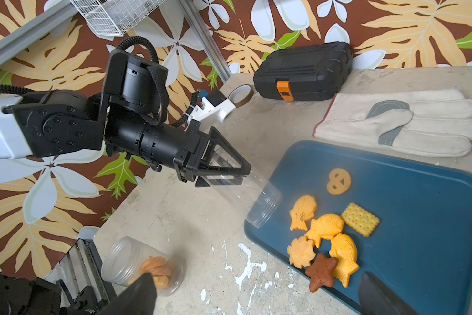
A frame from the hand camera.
Which is nearer to the fingers' tips: the blue tray at (429, 203) or the brown star at (319, 270)?
the brown star
